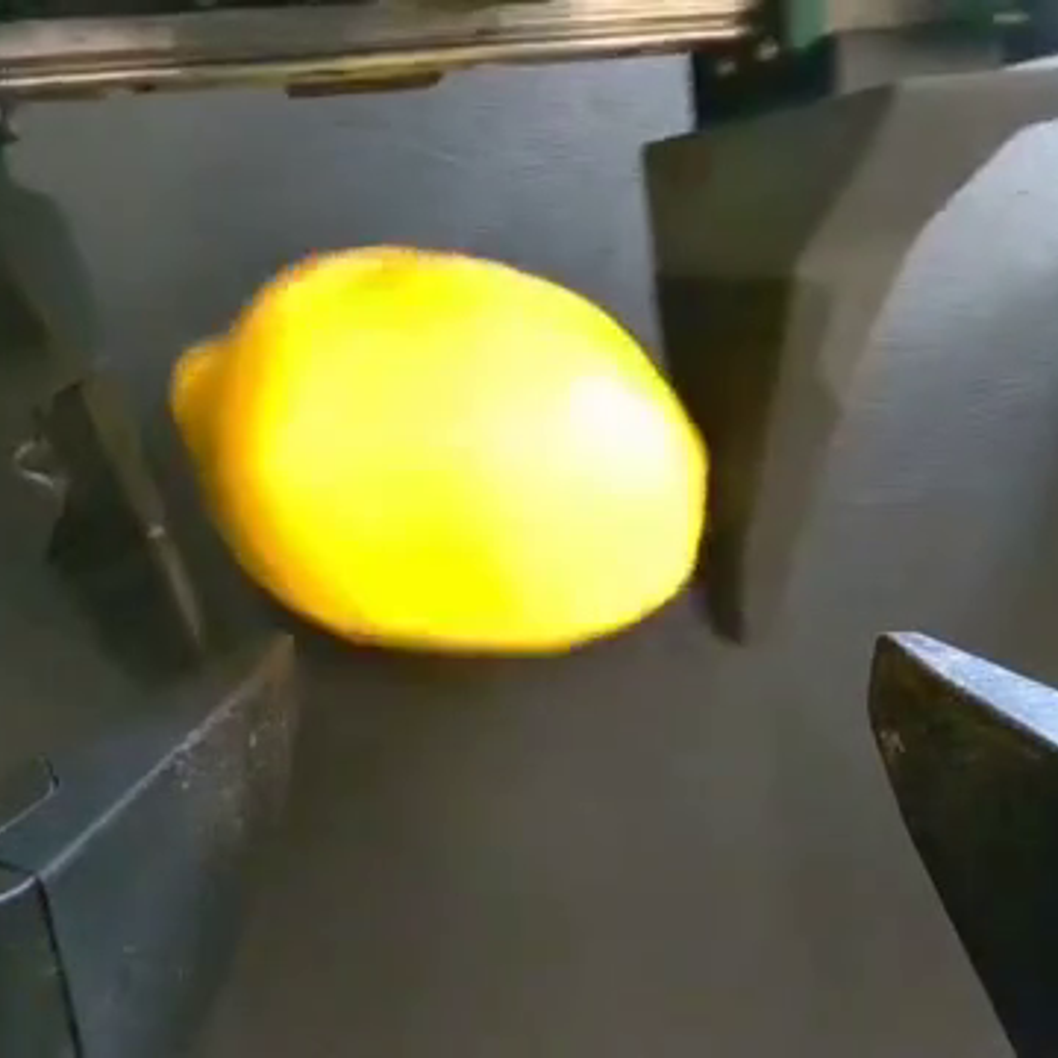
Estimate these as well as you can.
Input: Width of the lemon greater than 10cm? Yes or no?
Output: no
Input: How distant is the fruit at (210, 442) from the lemon at (436, 442), in centimeters? Digits only.
Output: 2.8
